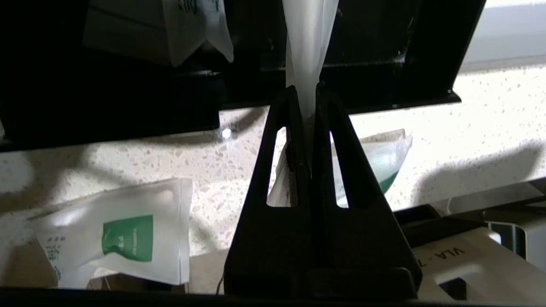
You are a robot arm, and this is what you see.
Judging by the image, how wide do you think the green-labelled pouch at (126, 238) is in centimetres? Answer in JSON.
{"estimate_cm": 2.7}
How much distance separates the camera from the green-labelled pouch at (126, 238) in centimetres? Answer in JSON.
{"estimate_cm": 20.3}
